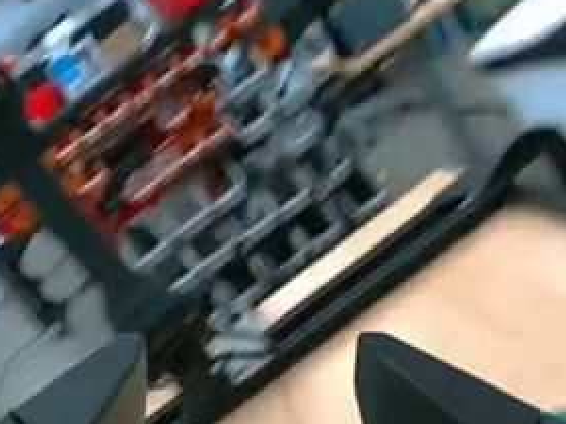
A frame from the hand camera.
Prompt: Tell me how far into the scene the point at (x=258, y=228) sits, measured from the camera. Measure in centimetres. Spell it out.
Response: Two hundred thirty centimetres

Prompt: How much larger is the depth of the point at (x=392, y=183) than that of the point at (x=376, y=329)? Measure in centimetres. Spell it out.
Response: Two hundred sixty-two centimetres

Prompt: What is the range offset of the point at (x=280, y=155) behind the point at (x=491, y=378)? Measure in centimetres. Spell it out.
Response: One hundred eighty-three centimetres

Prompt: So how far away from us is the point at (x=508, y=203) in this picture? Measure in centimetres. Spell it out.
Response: Seventy centimetres

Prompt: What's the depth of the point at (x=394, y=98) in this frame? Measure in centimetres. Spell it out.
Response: Four hundred twenty-eight centimetres

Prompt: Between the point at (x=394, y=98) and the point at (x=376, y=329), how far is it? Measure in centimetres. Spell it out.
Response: Three hundred seventy-seven centimetres

